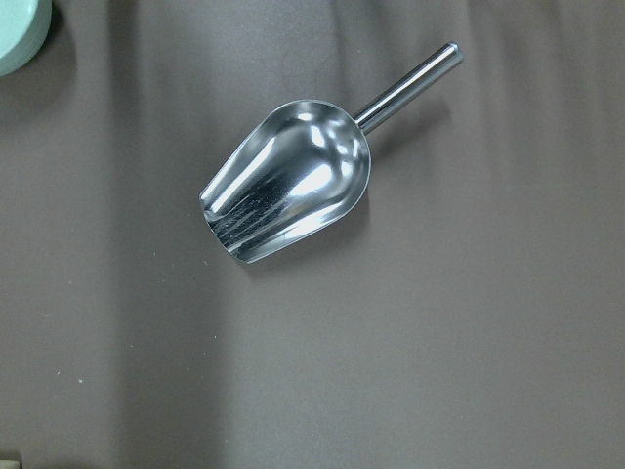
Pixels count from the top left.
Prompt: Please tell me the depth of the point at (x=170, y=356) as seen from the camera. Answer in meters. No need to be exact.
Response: 0.37 m

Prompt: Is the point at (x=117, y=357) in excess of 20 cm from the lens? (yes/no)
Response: Yes

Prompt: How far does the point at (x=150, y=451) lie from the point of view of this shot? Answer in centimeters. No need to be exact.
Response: 37 cm

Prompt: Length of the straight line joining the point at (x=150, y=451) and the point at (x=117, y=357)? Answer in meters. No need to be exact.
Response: 0.08 m

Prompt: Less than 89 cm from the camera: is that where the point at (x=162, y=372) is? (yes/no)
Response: Yes

